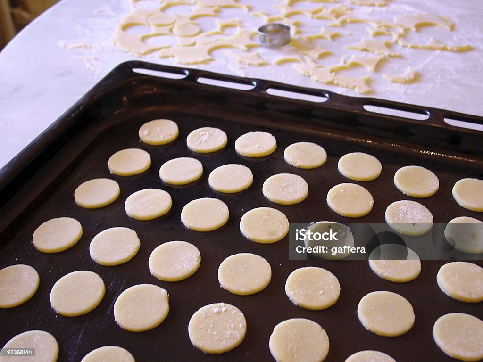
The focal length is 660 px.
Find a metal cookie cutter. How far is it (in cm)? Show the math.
Location: (274, 35)
Opposite edges: (258, 36), (289, 34)
Apparent size = sqrt((289 - 258)**2 + (36 - 34)**2) = 31 px
True size ~ 3.9 cm
Distance from the camera = focal length * true size / apparent size = 660 * 3.9 / 31 = 83.0 cm
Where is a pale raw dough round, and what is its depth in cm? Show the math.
Location: (217, 327)
Opposite edges: (188, 334), (245, 322)
Apparent size = sqrt((245 - 188)**2 + (334 - 322)**2) = 58 px
True size ~ 4.5 cm
Distance from the camera = focal length * true size / apparent size = 660 * 4.5 / 58 = 51.2 cm
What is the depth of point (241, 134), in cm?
65.6
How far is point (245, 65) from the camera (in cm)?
78.3
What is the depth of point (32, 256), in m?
0.55
